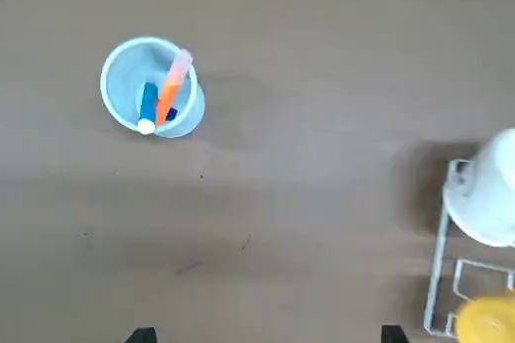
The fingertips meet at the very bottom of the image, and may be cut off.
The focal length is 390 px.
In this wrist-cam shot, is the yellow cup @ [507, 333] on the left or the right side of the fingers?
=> Right
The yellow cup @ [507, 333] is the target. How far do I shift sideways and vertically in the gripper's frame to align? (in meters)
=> Right by 0.200 meters, then down by 0.092 meters
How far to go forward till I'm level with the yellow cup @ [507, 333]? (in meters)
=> 0.179 meters
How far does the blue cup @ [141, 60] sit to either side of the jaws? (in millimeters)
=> Left by 150 millimeters
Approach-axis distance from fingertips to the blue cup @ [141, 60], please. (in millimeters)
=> 260 millimeters
